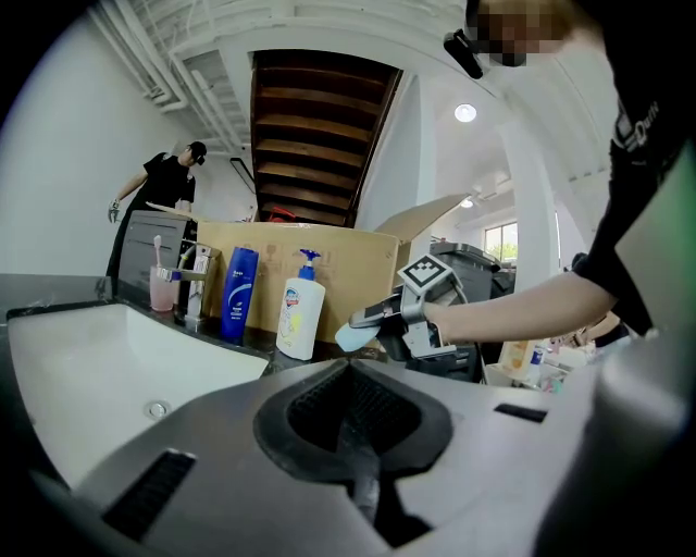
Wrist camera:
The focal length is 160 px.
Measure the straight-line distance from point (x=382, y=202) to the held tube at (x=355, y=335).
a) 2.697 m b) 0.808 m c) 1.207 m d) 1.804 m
c) 1.207 m
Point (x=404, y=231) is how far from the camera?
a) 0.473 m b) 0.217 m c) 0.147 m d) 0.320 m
a) 0.473 m
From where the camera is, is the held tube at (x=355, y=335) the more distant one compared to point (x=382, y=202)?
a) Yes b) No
b) No
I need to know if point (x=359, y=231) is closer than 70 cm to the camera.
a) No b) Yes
b) Yes
